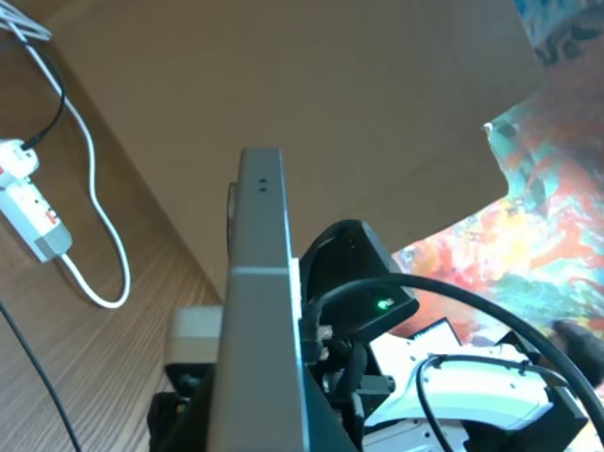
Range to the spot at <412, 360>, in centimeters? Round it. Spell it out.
thirty-five centimetres
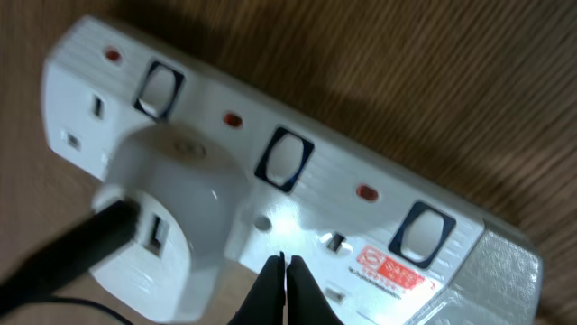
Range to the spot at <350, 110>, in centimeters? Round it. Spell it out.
twelve centimetres
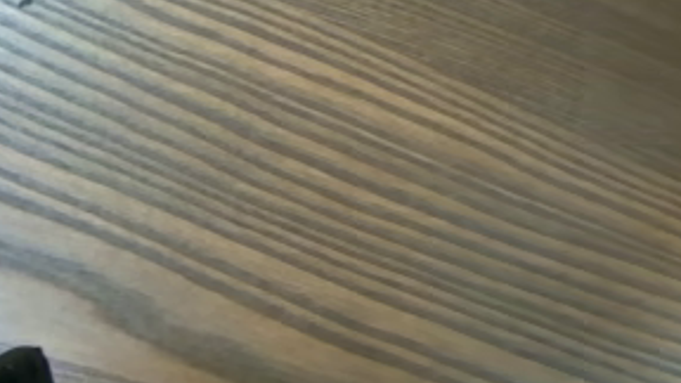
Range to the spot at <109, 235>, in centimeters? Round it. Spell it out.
thirty centimetres
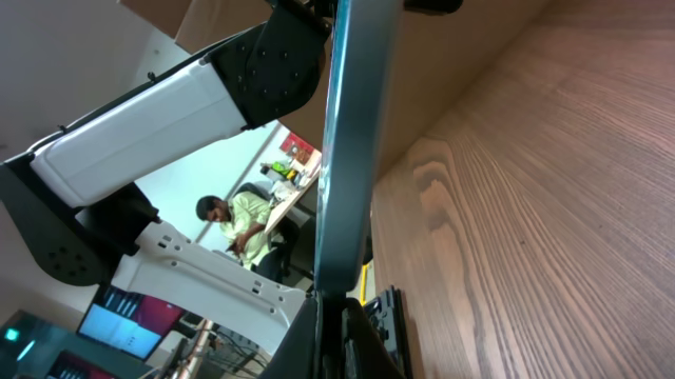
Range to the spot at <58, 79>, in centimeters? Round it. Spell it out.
two hundred nineteen centimetres
